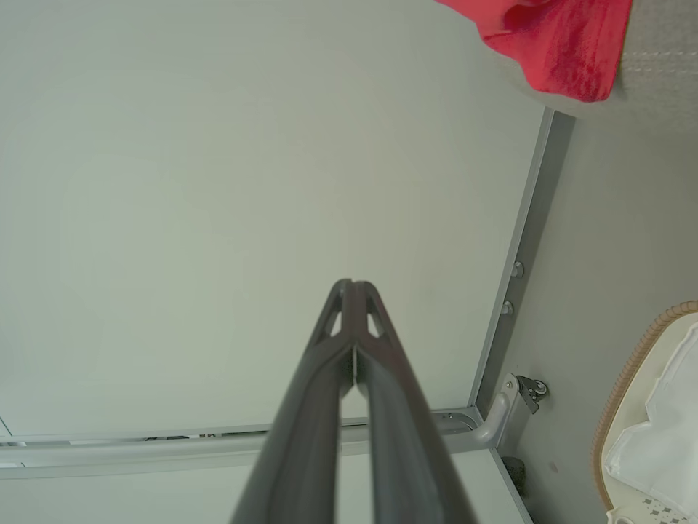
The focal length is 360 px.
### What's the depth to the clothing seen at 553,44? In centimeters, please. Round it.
19 cm

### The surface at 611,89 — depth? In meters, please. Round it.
0.21 m

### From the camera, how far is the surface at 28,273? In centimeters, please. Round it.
63 cm

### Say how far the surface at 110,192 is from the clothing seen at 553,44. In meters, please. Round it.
0.65 m

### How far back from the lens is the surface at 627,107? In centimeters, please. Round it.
21 cm

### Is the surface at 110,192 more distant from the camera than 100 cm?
no

